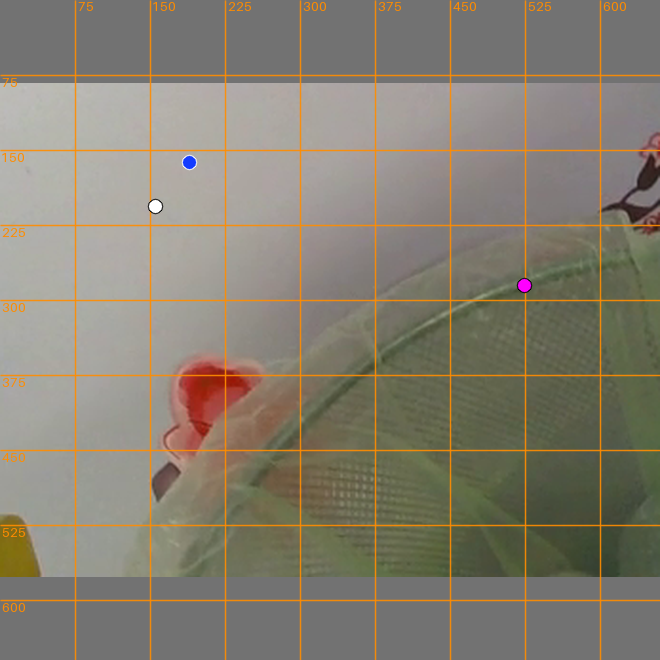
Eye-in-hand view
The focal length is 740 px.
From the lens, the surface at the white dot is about 28.8cm away.
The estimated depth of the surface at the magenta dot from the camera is 26.0cm.
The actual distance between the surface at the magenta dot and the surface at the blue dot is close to 13.4cm.
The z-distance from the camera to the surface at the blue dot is 28.2cm.
